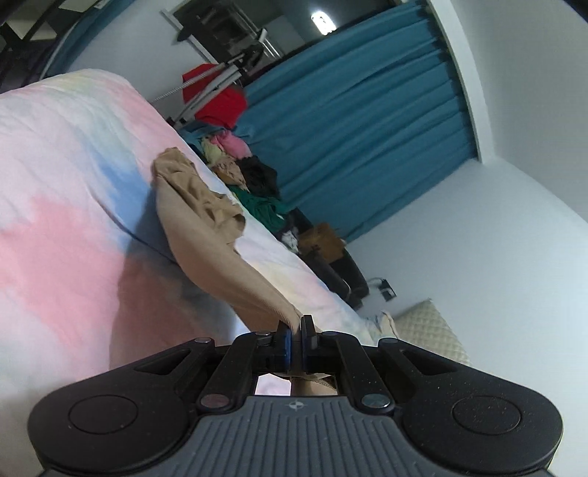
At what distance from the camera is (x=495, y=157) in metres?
1.931

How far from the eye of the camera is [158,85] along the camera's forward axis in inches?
52.44

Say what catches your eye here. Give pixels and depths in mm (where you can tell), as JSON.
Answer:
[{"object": "tan garment", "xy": [206, 228]}, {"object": "padded mat", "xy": [430, 330], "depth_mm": 1397}, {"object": "pastel bedsheet", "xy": [66, 220], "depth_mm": 249}, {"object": "rack", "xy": [213, 93]}]

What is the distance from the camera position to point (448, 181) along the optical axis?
210.3cm

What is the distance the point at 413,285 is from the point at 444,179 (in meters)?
1.112

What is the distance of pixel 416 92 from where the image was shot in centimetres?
167.3

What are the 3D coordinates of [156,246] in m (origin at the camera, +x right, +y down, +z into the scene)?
(-0.211, -0.011, 0.383)

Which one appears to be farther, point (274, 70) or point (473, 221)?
point (473, 221)

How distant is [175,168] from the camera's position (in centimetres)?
52.2

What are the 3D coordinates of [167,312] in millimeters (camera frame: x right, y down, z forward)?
(-169, 79, 331)

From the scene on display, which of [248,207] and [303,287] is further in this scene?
[248,207]

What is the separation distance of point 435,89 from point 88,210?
7.581ft

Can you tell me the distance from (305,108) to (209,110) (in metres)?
0.667

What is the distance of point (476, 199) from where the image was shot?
183.0 cm

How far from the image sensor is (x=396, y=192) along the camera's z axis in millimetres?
2179

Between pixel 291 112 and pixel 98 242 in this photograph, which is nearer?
pixel 98 242

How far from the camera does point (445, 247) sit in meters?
1.779

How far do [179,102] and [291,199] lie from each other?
1085mm
